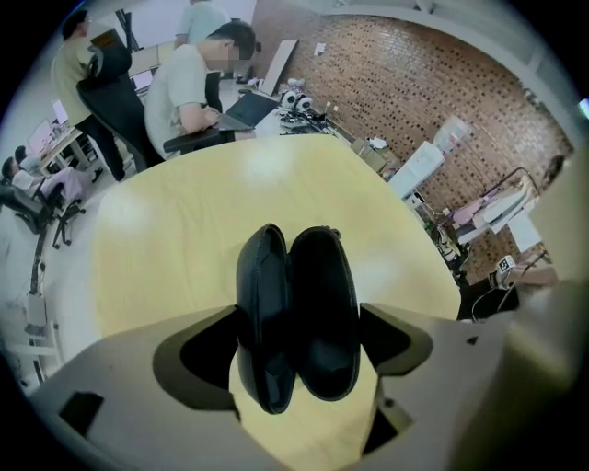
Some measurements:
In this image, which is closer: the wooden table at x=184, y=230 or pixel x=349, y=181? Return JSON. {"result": "wooden table at x=184, y=230"}
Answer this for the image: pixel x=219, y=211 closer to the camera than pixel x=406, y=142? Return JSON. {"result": true}
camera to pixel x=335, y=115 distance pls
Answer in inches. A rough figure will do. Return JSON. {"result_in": 91}
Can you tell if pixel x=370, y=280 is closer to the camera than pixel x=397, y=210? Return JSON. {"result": true}
